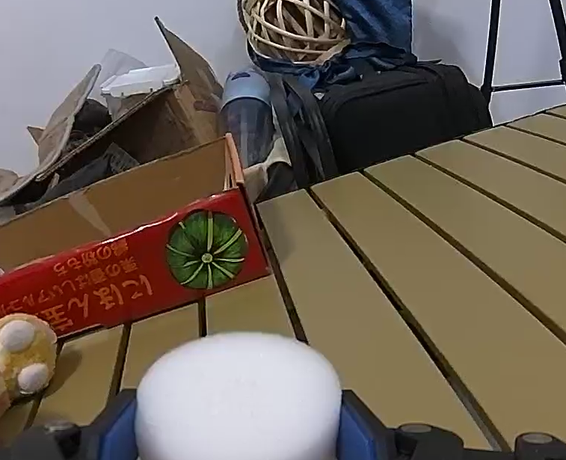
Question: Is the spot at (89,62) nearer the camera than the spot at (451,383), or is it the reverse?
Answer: the spot at (451,383)

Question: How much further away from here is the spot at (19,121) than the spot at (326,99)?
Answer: 29.2 cm

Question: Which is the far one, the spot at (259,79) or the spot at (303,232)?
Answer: the spot at (259,79)

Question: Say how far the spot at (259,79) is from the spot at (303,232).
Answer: 37.1 cm

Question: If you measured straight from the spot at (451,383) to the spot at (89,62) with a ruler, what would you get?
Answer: 103.5 cm

